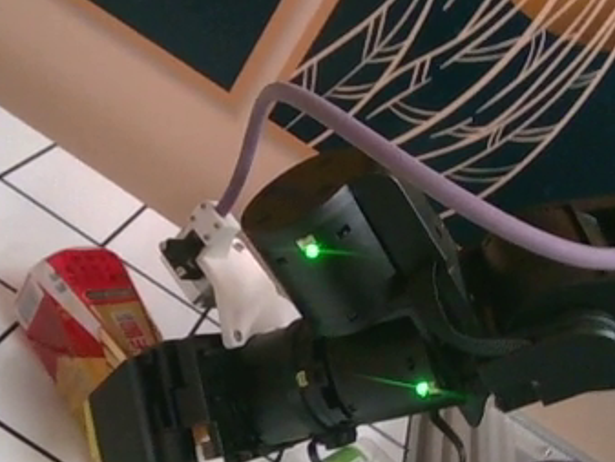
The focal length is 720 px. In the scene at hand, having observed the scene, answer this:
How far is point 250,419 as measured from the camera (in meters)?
0.35

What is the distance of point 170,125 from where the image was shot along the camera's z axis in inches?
27.35

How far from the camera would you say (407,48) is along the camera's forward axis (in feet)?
2.07

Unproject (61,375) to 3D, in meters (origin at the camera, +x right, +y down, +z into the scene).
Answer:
(-0.153, 0.090, 0.436)

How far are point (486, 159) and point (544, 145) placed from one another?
0.163 feet

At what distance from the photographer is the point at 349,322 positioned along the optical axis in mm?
300

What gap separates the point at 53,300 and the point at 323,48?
33.6 cm

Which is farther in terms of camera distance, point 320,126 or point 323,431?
point 320,126

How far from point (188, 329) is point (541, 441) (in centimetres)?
38.8

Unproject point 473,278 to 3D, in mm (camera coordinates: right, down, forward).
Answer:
(72, 21, 318)

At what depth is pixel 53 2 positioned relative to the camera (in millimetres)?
670

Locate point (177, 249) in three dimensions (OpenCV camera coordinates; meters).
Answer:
(-0.070, 0.010, 0.384)

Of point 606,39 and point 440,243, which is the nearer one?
point 440,243

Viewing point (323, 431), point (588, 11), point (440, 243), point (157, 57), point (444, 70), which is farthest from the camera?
point (157, 57)

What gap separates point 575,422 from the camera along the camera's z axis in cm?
73.6

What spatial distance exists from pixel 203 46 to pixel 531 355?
0.47 m

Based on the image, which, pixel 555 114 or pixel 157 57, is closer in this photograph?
pixel 555 114

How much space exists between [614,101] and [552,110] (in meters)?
0.05

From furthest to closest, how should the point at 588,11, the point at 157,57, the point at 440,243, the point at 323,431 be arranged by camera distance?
1. the point at 157,57
2. the point at 588,11
3. the point at 323,431
4. the point at 440,243

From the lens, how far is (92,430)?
14.28 inches

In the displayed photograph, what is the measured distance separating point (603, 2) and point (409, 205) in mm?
396

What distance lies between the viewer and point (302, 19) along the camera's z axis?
0.64 meters

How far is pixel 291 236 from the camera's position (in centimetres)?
28.2
